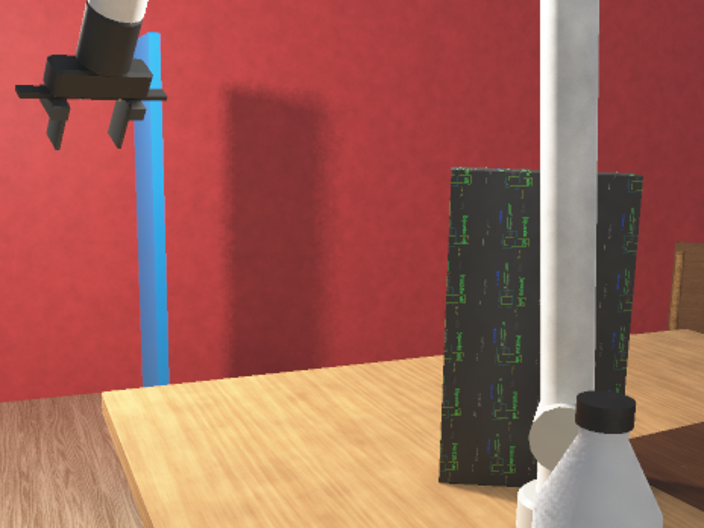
The depth at the spot at pixel 543,44 is 60.8 cm.
Comparing the spot at pixel 64,117 and the spot at pixel 150,296, the smaller distance from the camera belongs to the spot at pixel 64,117.
Seen from the camera, the spot at pixel 531,187 lies at a depth of 71.3 cm.
